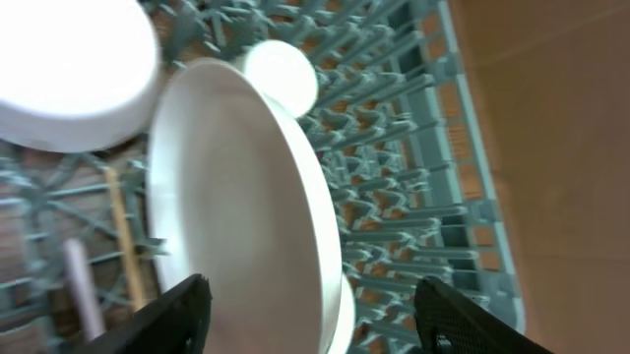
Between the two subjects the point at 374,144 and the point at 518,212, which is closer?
the point at 374,144

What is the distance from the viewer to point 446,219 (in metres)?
0.429

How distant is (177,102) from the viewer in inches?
7.25

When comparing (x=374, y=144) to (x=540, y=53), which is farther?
(x=540, y=53)

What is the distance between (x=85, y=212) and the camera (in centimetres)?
23.2

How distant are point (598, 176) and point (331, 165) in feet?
1.474

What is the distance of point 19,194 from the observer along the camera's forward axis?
211mm

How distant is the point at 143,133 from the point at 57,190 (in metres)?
0.072

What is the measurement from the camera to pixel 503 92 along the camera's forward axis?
585 mm

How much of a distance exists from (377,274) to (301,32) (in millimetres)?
292

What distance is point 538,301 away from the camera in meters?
0.596

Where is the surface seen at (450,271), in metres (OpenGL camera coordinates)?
(0.186, -0.129, -0.428)

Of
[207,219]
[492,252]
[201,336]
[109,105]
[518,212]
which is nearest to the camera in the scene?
[201,336]

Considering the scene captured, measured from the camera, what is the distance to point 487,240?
39.4 centimetres

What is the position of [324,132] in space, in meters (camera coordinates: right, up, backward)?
(0.014, 0.050, -0.370)

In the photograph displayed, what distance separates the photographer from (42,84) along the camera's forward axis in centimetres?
16.6

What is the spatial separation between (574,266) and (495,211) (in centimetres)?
30.1
